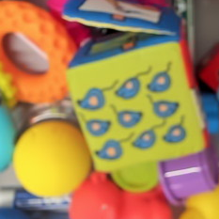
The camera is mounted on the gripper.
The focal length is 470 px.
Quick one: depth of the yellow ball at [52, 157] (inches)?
14.8

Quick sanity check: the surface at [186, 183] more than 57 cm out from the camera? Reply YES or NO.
NO

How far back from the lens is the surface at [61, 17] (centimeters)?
37.0

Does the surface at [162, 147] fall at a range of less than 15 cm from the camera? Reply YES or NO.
NO

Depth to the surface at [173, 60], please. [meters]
0.288

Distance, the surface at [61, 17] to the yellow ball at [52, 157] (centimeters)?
10.8

